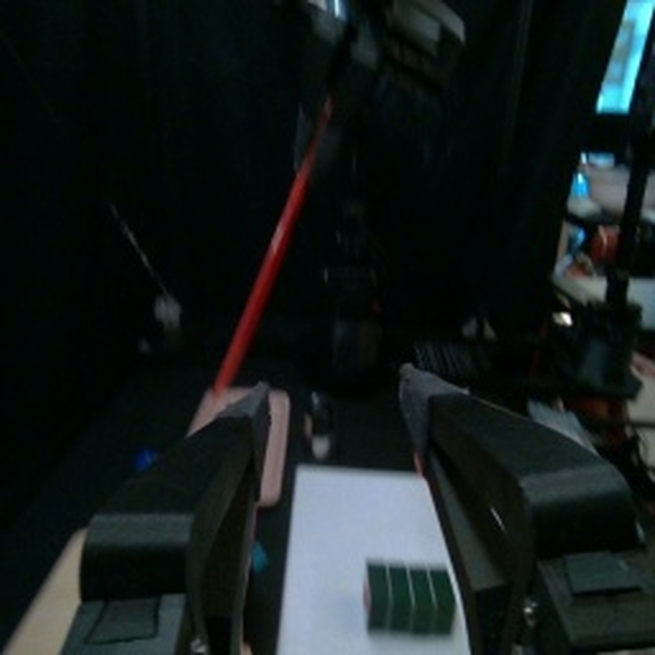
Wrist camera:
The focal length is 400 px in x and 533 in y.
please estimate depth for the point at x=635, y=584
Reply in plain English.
From the viewpoint of this photo, the point at x=635, y=584 is 6.7 cm away.

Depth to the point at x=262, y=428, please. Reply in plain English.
The distance from the camera to the point at x=262, y=428 is 13.7 cm.

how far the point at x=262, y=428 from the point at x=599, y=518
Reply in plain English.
The distance from the point at x=262, y=428 to the point at x=599, y=518 is 9.8 cm.

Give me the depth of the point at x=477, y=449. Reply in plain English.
The distance from the camera to the point at x=477, y=449 is 9.3 cm.

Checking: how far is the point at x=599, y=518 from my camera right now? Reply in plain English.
The point at x=599, y=518 lies at roughly 7.1 cm from the camera.

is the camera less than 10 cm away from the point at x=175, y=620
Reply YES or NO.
YES

